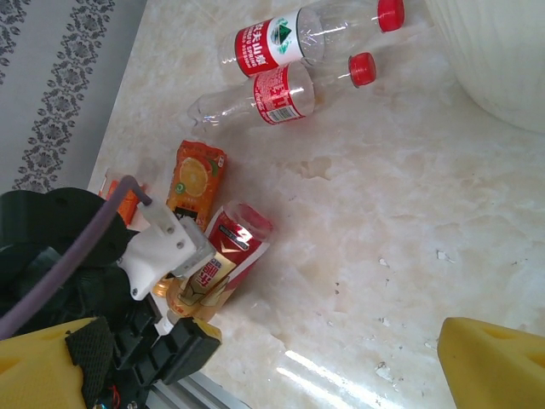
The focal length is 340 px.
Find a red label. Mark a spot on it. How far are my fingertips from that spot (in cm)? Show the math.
Where the fingertips would meet: at (274, 334), depth ≈ 9.3 cm
Red label: at (275, 104), depth ≈ 36.6 cm
Forward = object depth - fingertip depth = 36.6 - 9.3 = 27.3 cm
Right of the fingertips ≈ 0.2 cm
Down from the fingertips ≈ -14.8 cm
Straight-line distance = √(forward² + right² + down²) = √(27.3² + 0.2² + (-14.8)²) = 31.1 cm
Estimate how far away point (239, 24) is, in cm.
51.2
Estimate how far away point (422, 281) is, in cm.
29.4
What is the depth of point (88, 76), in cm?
70.3
